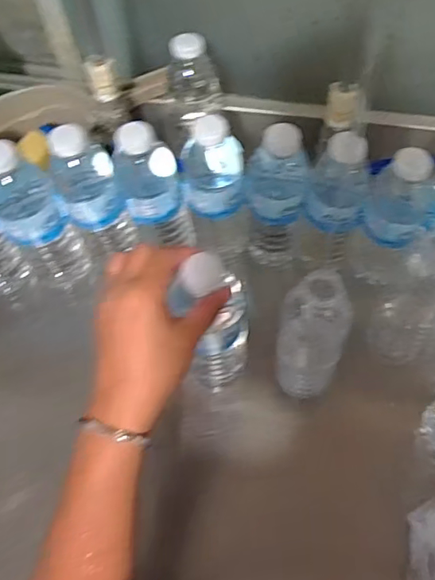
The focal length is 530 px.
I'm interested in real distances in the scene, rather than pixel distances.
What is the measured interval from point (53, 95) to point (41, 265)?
8.77 inches

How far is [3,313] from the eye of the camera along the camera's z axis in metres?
0.66

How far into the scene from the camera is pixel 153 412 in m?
0.38

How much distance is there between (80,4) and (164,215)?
1.054 feet

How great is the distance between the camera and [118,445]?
1.236ft

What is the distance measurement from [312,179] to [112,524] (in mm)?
335

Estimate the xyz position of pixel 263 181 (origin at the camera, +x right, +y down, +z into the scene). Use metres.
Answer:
(0.048, -0.110, 0.516)

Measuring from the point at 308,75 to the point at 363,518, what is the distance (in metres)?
0.55

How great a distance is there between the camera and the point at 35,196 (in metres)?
0.54

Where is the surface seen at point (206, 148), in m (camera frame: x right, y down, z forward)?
(-0.008, -0.137, 0.500)

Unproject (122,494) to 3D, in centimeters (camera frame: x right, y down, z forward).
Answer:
(-6.0, 13.5, 37.8)

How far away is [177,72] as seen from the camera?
1.894ft

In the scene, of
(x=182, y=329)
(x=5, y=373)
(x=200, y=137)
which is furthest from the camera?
(x=5, y=373)

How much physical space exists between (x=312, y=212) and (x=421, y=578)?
35.4 centimetres

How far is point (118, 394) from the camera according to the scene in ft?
1.23

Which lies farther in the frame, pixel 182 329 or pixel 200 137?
pixel 200 137

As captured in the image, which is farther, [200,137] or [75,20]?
[75,20]

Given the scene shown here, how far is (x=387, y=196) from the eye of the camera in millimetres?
495

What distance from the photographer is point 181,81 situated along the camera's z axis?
1.898 feet

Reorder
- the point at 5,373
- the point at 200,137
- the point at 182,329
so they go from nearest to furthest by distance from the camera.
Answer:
the point at 182,329 → the point at 200,137 → the point at 5,373

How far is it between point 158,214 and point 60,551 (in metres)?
0.31

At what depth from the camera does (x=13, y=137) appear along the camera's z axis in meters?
0.69

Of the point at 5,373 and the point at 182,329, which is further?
the point at 5,373
